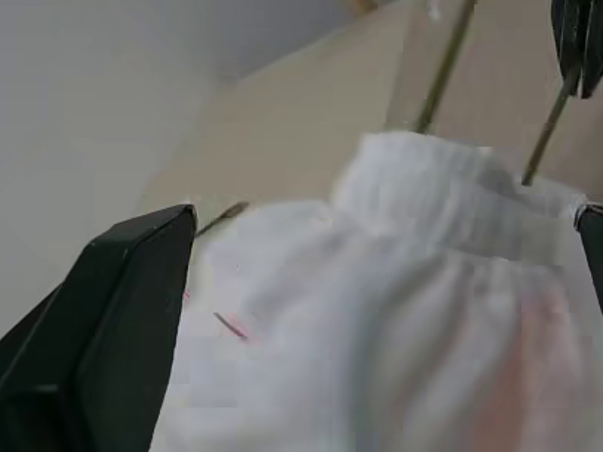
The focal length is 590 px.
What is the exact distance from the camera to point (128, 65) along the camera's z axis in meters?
0.822

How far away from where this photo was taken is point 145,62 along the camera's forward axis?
0.844 meters

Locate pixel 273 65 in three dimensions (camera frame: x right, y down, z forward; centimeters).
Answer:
(-4.2, -24.3, 87.5)

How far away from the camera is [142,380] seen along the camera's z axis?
0.253ft

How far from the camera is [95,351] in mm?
65

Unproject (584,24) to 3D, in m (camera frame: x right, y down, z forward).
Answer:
(0.149, -0.106, 0.293)

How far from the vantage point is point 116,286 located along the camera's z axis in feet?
0.234

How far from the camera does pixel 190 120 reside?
2.896 feet

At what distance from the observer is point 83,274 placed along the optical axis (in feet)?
0.241

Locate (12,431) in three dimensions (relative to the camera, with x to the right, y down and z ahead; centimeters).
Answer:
(-3.0, 2.1, 6.2)

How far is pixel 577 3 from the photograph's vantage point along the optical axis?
11.21 inches

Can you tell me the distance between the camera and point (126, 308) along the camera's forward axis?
7.2cm
